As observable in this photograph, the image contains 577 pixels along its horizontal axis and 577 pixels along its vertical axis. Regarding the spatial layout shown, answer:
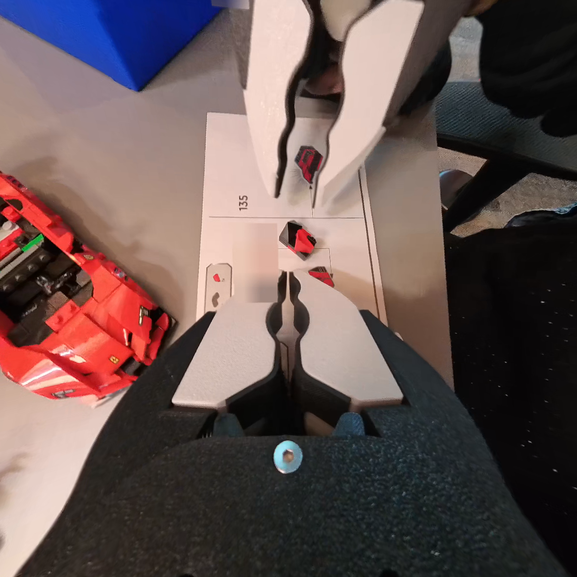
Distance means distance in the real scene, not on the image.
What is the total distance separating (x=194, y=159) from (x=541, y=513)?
1.064 feet

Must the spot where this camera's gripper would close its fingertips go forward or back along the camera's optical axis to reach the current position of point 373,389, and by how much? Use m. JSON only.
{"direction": "back", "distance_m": 0.078}

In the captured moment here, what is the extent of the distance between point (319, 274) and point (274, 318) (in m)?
0.079

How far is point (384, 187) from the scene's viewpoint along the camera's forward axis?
19.3 centimetres

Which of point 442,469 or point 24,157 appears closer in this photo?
point 442,469

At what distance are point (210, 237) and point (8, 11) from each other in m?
0.237

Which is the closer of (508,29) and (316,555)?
(316,555)

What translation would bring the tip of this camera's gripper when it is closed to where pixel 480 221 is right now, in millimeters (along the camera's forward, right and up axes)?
(886, 820, 276)

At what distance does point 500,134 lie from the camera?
0.848ft

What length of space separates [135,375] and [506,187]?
0.483 m

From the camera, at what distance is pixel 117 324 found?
0.132 metres

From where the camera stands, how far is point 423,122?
0.212 metres

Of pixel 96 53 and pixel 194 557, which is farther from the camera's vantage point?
pixel 96 53

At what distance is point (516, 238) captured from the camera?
0.242 m

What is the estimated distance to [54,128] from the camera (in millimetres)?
181

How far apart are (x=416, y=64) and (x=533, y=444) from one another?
0.222 metres

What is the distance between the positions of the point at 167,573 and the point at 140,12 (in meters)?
0.276

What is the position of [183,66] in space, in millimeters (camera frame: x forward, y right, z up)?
(205, -89, 188)

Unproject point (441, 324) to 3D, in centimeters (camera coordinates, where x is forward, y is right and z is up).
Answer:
(17.0, 10.7, -2.5)

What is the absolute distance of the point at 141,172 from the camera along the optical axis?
0.586 ft

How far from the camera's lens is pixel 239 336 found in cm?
8.5

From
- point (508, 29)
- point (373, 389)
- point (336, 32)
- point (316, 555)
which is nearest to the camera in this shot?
point (316, 555)

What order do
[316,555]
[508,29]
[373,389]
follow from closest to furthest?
[316,555] → [373,389] → [508,29]

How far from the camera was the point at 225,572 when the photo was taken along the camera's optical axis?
0.037m

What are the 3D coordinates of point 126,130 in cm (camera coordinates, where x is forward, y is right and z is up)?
(18.6, -12.4, 12.1)

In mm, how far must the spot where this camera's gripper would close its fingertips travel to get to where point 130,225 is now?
118

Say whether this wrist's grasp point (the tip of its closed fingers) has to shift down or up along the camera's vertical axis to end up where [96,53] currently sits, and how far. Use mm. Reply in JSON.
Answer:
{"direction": "up", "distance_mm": 161}
